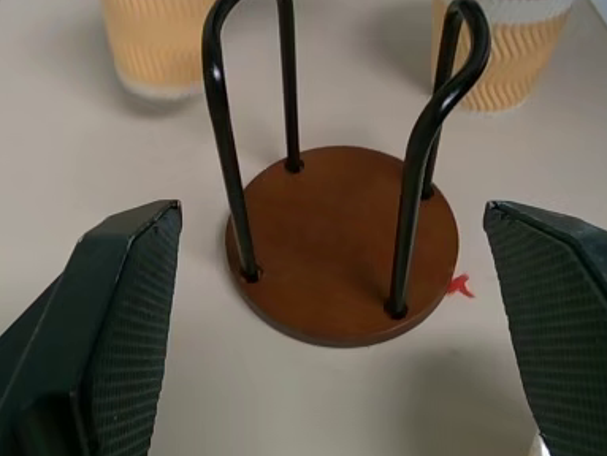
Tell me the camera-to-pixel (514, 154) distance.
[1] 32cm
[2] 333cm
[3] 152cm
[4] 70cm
[1] 32cm
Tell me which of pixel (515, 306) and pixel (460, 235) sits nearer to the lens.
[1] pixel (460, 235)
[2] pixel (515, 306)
[2] pixel (515, 306)
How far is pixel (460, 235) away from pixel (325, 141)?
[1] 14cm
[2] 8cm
[2] 8cm
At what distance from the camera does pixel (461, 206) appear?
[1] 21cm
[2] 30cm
[2] 30cm
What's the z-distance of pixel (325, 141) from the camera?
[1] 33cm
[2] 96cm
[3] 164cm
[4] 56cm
[1] 33cm
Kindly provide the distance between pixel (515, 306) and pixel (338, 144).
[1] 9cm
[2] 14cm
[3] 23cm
[3] 23cm
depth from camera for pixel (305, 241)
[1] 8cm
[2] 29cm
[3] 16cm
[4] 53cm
[2] 29cm
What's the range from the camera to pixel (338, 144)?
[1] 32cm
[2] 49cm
[1] 32cm
